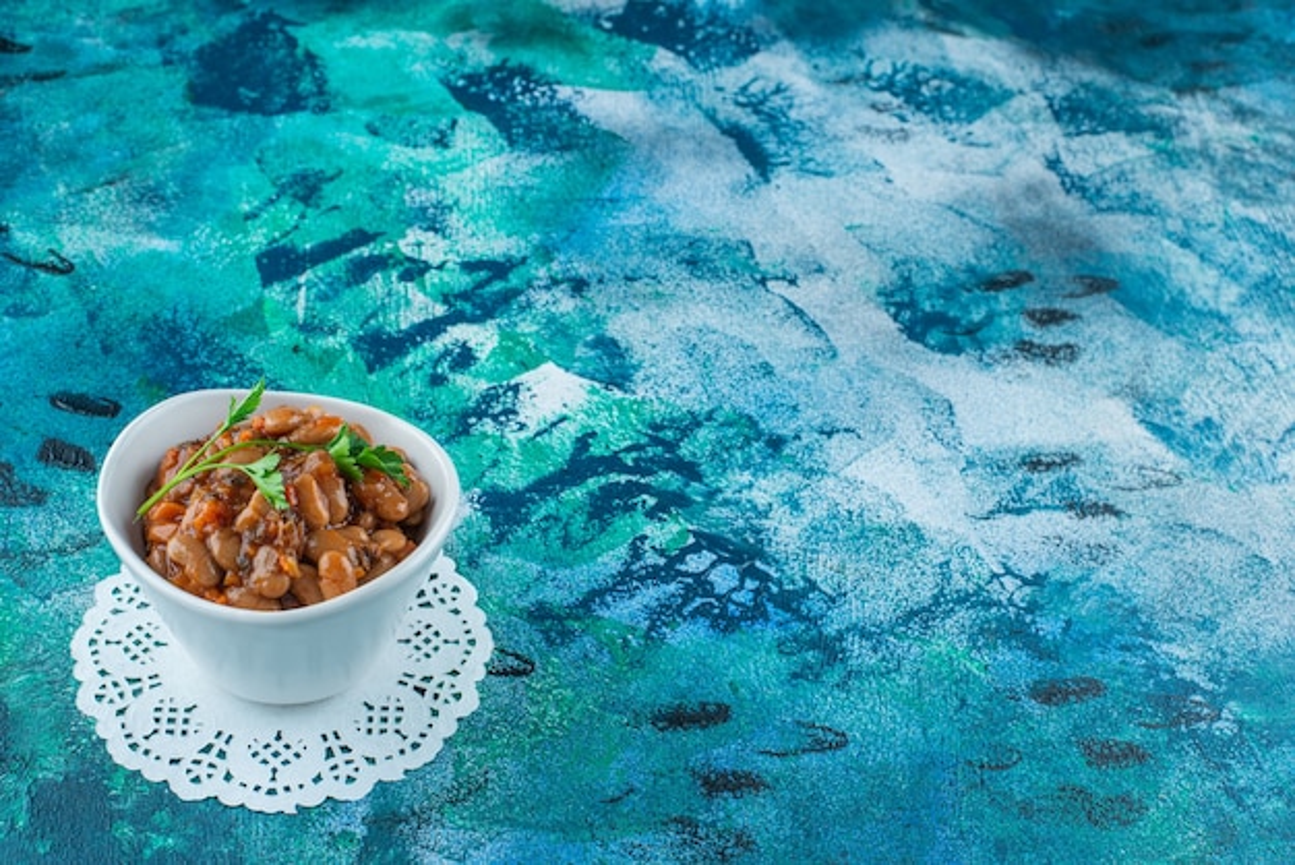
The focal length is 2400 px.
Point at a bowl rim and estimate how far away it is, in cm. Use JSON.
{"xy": [294, 615], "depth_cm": 67.7}
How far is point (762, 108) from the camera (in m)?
1.082
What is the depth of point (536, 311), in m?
0.926
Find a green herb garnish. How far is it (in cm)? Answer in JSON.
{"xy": [269, 462], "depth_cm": 70.1}
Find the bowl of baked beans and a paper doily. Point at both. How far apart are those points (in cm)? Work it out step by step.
Bowl of baked beans: pixel (276, 530), depth ≈ 68.8 cm
Paper doily: pixel (280, 735), depth ≈ 72.3 cm
Gap in the image plane ≈ 6.3 cm
Depth gap = 72.3 − 68.8 = 3.5 cm
Distance = √(gap in the image plane² + depth gap²) = √(6.3² + 3.5²) = 7.2 cm
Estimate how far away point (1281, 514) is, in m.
0.873
